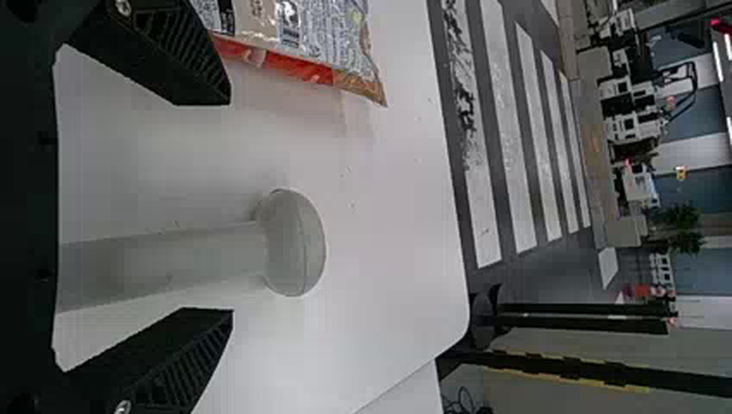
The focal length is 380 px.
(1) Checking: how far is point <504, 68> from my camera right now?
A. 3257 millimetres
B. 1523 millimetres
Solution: A. 3257 millimetres
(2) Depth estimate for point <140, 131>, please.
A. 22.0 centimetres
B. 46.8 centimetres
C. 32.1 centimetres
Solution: A. 22.0 centimetres
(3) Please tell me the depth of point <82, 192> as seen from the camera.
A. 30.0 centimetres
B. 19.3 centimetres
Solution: B. 19.3 centimetres
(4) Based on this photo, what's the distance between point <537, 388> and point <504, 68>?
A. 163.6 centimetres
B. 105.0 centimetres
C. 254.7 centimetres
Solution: C. 254.7 centimetres
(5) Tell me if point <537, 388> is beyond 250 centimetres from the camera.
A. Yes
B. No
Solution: B. No
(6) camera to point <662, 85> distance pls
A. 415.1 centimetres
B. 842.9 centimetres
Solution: B. 842.9 centimetres
